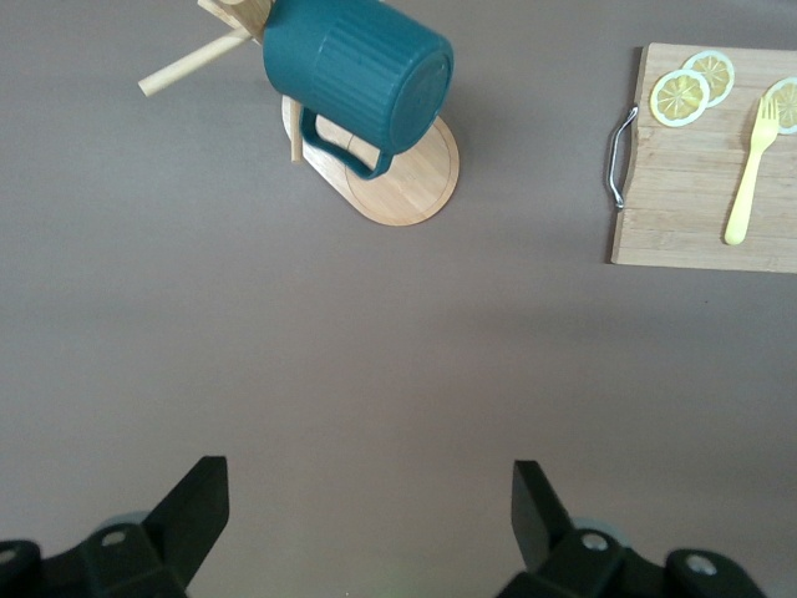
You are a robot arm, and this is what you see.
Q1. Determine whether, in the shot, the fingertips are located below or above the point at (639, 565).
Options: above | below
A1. above

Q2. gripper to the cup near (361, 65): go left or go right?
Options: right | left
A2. left

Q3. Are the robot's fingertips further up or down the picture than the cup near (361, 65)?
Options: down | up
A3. down

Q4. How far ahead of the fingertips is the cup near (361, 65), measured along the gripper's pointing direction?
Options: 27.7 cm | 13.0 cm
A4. 13.0 cm

